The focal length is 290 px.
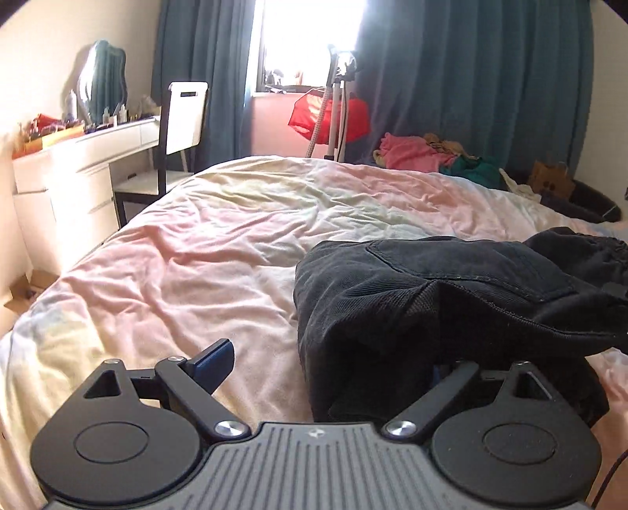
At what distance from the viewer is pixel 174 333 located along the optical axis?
28.5 centimetres

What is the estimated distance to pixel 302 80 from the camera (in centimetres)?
175.4

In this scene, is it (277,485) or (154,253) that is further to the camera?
(154,253)

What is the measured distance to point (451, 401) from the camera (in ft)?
0.240

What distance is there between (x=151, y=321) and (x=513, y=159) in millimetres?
2173

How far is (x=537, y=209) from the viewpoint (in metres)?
0.787

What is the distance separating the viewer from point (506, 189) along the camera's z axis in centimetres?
132.7

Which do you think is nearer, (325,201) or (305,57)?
(325,201)

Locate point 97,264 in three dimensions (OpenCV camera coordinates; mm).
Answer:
(-339, -15, 356)

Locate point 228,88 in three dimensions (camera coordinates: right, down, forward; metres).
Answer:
(-0.619, -1.255, 1.633)

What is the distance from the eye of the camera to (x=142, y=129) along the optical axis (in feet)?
3.981

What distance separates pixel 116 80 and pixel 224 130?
89.1 centimetres

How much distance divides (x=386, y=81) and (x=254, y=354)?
5.984 ft

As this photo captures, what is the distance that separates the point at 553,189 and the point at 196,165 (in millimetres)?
2428

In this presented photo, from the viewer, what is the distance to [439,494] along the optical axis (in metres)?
0.039

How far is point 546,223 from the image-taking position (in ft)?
2.322

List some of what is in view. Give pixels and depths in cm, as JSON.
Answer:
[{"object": "pastel bed sheet", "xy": [204, 251], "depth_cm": 39.8}, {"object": "cluttered dressing table", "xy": [83, 157], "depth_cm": 86.2}, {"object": "white chair", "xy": [181, 122], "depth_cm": 124.2}, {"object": "tripod", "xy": [338, 106], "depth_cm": 124.1}]

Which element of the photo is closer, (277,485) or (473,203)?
(277,485)
